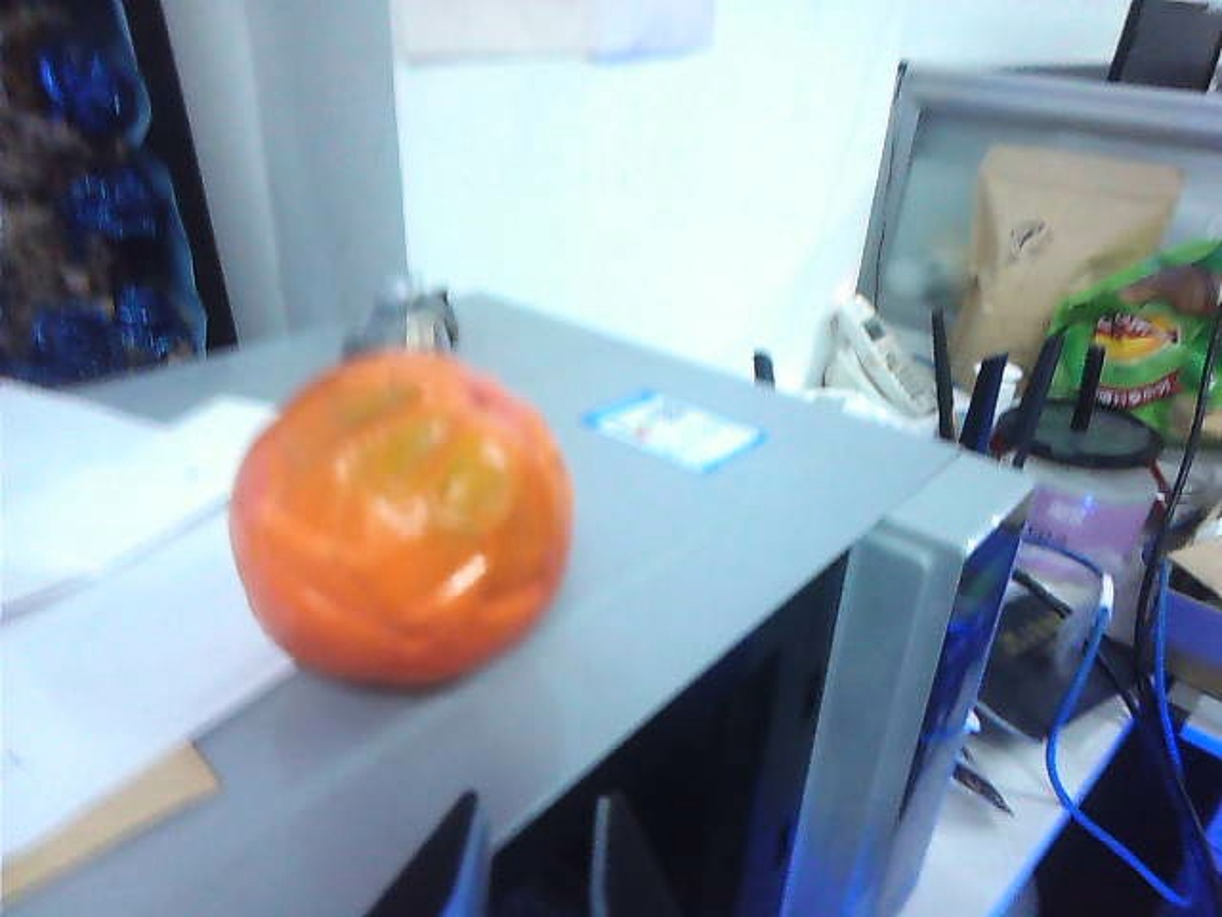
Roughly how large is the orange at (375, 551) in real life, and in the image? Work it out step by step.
Actual size ≈ 7.4 cm
Edge pixels: (288, 652), (511, 398)
Size in pixels = √((511 - 288)² + (652 - 398)²) = 338 px
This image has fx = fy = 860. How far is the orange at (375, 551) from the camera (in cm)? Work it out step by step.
Distance from the camera = focal length × actual size / size in pixels = 860 × 7.4 / 338 = 18.8 cm
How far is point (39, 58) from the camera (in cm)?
46.5
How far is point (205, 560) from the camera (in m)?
0.244
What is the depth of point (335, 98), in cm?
56.9
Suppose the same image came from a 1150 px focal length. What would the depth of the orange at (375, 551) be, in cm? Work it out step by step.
Distance from the camera = focal length × actual size / size in pixels = 1150 × 7.4 / 338 = 25.2 cm
